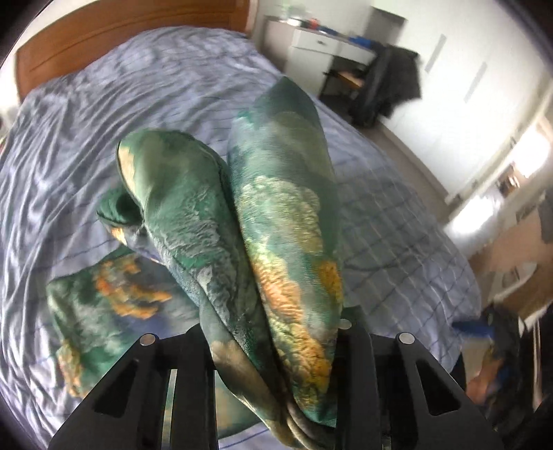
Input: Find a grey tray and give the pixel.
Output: This image doesn't seem to have a grey tray in it.
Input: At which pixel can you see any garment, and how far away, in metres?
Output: (276, 215), 0.066m
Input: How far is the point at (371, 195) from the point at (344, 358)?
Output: Roughly 0.457m
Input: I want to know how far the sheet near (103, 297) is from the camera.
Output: Roughly 0.217m
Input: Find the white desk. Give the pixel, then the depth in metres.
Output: (321, 52), 1.195m
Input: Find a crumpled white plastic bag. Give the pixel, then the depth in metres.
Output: I can't answer that: there isn't a crumpled white plastic bag in the photo.
